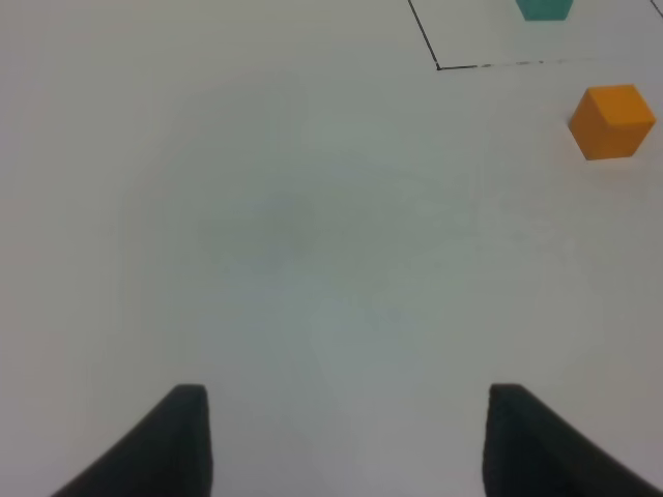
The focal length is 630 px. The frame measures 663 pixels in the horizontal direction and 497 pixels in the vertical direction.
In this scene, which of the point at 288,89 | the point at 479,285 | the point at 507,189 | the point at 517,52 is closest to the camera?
the point at 479,285

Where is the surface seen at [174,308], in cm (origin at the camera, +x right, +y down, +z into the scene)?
(-9.6, 3.9, 39.0)

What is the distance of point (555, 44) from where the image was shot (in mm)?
556

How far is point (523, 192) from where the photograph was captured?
1.505ft

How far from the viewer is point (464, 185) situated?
18.10 inches

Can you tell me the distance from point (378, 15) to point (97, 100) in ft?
0.834

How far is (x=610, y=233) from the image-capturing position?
0.441 meters

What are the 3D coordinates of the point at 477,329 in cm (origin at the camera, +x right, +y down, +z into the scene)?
(9.1, 5.3, 39.3)

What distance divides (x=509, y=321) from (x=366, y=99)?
213mm

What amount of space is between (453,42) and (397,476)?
0.374 m

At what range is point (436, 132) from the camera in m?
0.489

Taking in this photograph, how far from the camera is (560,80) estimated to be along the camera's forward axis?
53.0cm

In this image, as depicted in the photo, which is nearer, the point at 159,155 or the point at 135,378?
the point at 135,378

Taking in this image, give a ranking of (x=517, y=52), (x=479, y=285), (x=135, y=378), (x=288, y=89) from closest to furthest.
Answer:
1. (x=135, y=378)
2. (x=479, y=285)
3. (x=288, y=89)
4. (x=517, y=52)

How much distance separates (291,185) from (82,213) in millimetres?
143

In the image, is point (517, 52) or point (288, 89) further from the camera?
point (517, 52)

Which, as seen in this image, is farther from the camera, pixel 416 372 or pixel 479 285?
pixel 479 285

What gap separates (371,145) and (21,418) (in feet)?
0.961

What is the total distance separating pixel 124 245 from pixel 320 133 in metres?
0.168

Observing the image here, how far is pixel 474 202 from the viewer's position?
45.1cm

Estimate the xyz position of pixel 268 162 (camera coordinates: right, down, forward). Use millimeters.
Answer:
(-45, -61, 462)

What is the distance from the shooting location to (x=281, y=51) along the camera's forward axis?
53.3 centimetres

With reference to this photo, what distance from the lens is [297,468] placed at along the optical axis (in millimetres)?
339
